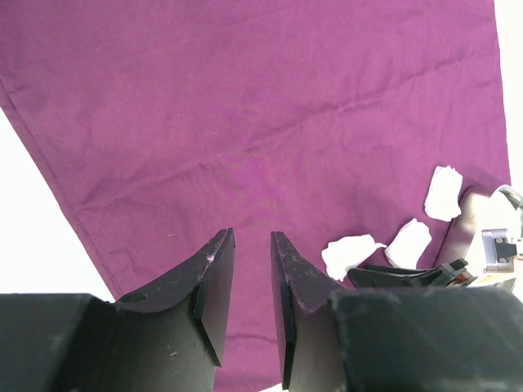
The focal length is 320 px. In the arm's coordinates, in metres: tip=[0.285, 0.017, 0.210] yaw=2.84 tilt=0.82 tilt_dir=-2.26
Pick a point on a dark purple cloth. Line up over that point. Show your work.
Dark purple cloth: pixel (175, 122)
Going straight down, the gripper lands at: (186, 190)
Offset right in the image: about -0.009 m
Offset up in the image: about 0.069 m
Image right, in the arm's axes = (cos(yaw), sin(yaw)) = (cos(2.84), sin(2.84)) = (-0.955, 0.297)
Image up, in the arm's axes = (-sin(yaw), cos(yaw)) = (-0.297, -0.955)
Move = offset right * image right + offset up * image up = -0.009 * (-0.955, 0.297) + 0.069 * (-0.297, -0.955) = (-0.012, -0.069) m
Goal = tip + move = (0.285, 0.017) + (-0.012, -0.069) = (0.273, -0.052) m
Distance to move = sqrt((-0.012)^2 + (-0.069)^2) = 0.070 m
Lined up already (within 0.02 m)? 0.070 >= 0.02, so no
